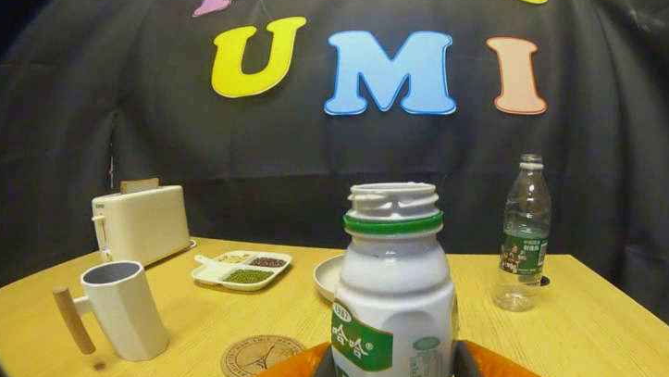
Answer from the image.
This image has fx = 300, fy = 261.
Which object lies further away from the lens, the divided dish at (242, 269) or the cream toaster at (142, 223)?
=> the cream toaster
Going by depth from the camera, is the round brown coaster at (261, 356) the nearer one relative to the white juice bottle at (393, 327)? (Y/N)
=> N
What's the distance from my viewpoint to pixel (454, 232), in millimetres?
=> 731 mm
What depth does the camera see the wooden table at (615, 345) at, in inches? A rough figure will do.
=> 7 in
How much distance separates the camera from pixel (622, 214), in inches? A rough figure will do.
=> 21 in
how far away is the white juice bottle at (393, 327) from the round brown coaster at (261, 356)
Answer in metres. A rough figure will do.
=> 0.21 m
